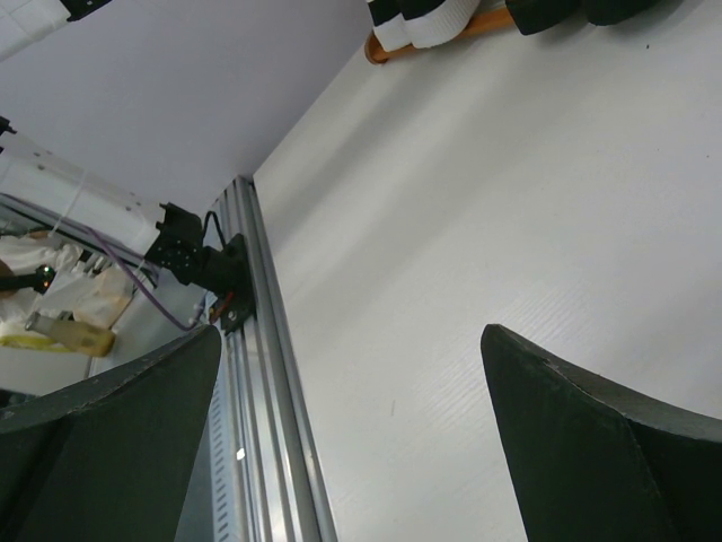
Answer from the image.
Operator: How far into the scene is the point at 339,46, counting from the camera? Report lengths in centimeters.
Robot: 81.7cm
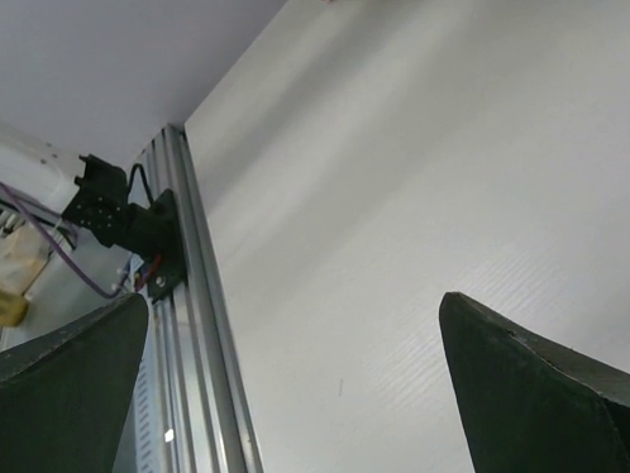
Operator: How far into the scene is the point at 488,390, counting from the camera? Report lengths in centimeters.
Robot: 11.2cm
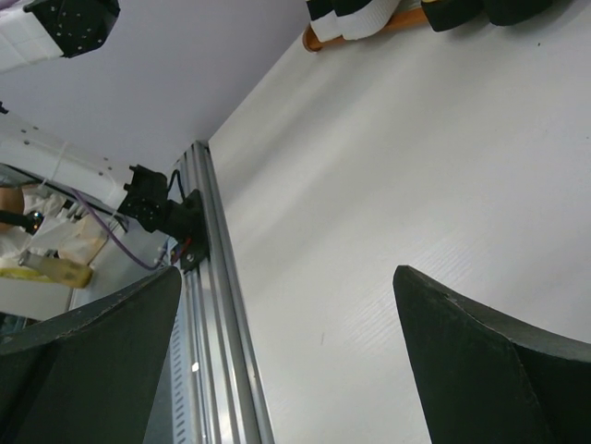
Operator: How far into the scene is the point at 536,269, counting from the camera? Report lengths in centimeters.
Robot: 27.4cm
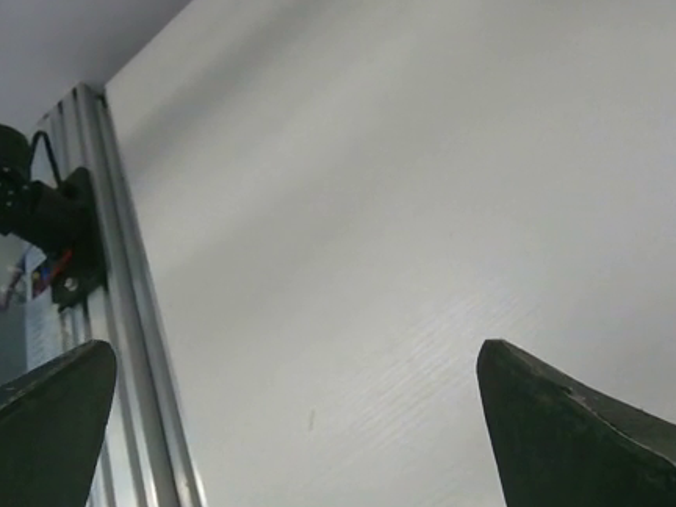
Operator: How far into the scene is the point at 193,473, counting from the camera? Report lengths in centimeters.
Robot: 42.1cm
